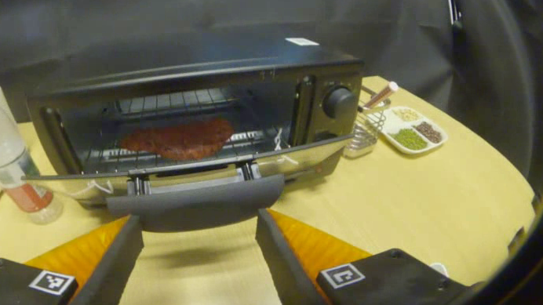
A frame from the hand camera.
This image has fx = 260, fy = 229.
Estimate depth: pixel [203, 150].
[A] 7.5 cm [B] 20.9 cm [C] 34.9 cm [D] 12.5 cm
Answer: C
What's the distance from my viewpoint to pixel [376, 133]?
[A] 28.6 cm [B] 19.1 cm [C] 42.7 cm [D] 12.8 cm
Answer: C
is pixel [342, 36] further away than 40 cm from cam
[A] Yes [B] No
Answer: A
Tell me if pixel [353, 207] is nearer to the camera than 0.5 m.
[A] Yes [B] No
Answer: A
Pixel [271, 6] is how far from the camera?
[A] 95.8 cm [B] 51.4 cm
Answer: B
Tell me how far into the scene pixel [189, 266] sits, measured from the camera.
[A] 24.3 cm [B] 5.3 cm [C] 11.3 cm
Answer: A
